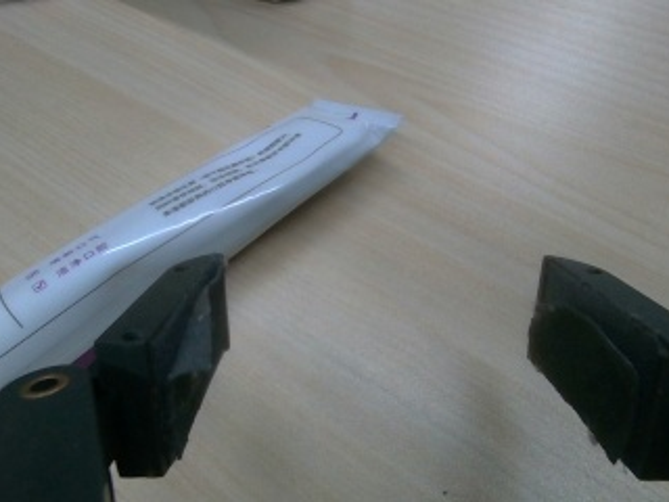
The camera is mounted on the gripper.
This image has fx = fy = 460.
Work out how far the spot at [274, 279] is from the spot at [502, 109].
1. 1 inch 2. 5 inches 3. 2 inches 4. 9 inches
2
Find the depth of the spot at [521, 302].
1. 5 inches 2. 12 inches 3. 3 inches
1
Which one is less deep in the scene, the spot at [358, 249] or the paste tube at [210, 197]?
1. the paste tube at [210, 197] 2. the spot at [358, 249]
1
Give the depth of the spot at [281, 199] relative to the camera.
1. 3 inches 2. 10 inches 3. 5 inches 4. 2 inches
3
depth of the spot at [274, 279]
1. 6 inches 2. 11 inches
1
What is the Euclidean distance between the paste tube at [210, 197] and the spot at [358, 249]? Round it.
2 inches
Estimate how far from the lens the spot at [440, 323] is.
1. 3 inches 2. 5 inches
2
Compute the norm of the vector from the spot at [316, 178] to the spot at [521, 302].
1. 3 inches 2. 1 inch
1
